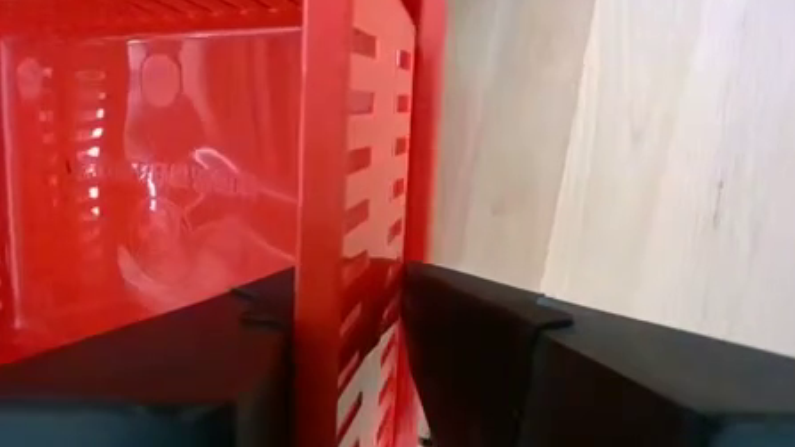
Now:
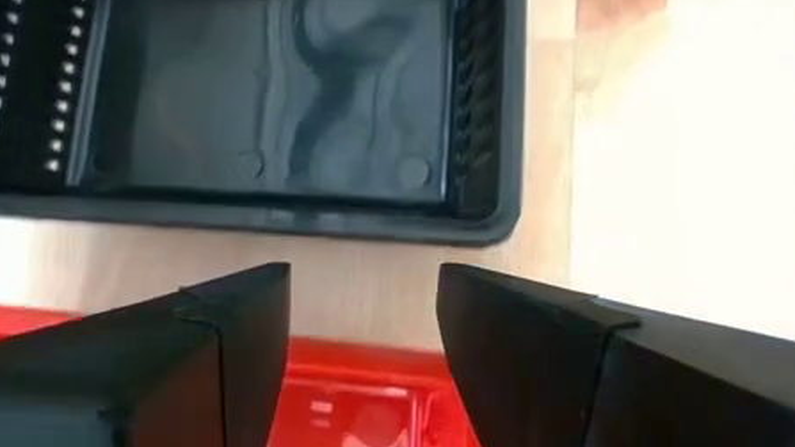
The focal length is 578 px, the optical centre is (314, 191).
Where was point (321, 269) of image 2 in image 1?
hidden
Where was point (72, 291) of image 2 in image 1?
hidden
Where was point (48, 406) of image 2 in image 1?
on the gripper
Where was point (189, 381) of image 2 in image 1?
on the gripper
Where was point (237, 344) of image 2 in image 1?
on the gripper
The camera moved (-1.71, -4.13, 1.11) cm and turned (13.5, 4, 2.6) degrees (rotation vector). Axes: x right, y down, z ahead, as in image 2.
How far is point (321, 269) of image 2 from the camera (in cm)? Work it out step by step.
Same point in image 1: hidden, so can't triangulate
Depth ≈ 33.1 cm
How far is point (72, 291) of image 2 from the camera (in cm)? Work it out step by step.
Same point in image 1: hidden, so can't triangulate
Depth ≈ 36.6 cm
